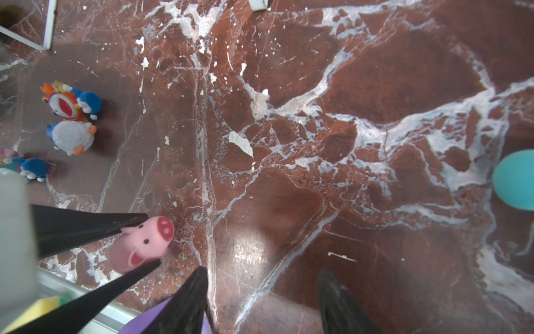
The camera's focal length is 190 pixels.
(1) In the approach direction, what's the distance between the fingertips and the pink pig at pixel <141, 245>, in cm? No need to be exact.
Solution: Roughly 3 centimeters.
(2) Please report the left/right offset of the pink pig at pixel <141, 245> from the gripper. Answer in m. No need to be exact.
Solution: Left by 0.08 meters.
